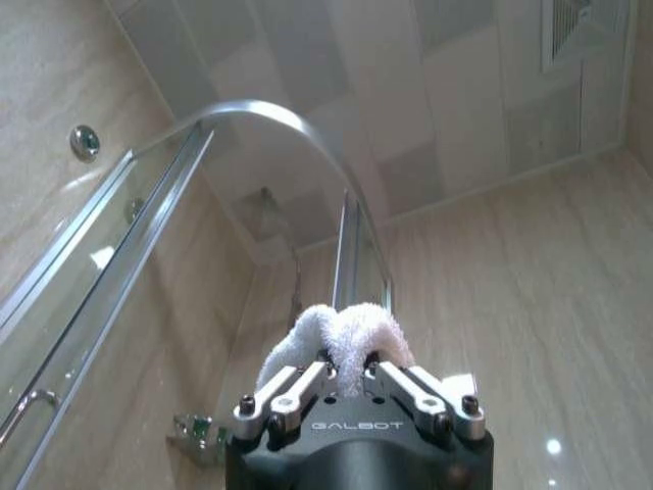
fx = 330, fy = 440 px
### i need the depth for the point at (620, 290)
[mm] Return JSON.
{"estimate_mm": 1120}

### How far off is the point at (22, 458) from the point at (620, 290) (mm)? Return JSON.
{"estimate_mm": 1615}

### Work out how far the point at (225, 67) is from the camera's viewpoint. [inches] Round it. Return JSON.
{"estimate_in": 57}

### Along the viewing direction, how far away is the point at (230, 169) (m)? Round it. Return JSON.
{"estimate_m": 1.65}

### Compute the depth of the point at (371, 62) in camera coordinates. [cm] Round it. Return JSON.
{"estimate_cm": 136}

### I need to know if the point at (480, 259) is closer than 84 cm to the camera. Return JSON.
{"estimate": false}

